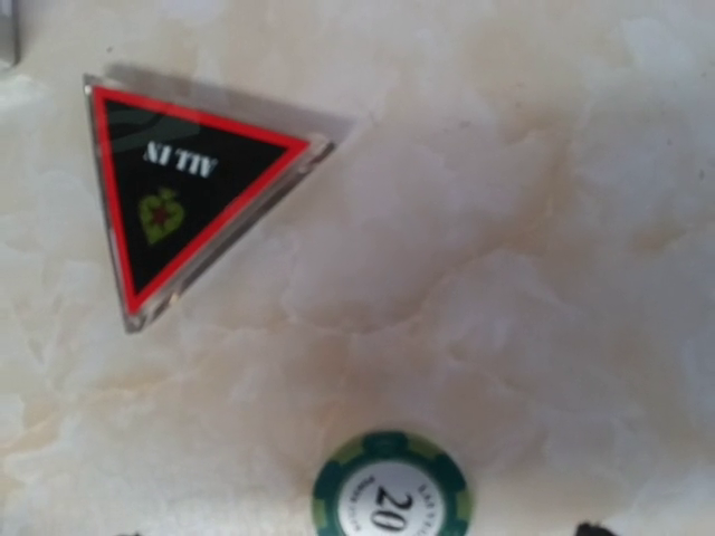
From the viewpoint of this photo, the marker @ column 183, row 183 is 5.2 inches away.
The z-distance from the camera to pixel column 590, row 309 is 5.3 inches.
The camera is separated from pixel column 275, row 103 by 5.6 inches.
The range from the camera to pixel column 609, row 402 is 5.2 inches.
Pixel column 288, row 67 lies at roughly 5.6 inches from the camera.
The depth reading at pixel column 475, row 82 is 5.4 inches.
